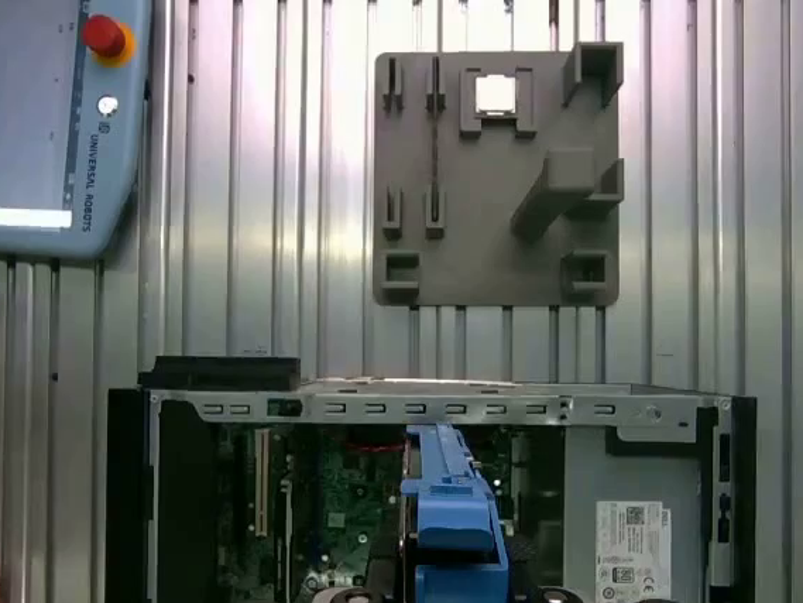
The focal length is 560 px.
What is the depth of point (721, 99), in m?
0.48
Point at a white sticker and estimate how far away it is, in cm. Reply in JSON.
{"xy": [631, 528], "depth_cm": 31.9}
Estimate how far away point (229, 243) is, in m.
0.49
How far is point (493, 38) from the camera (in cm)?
48.7
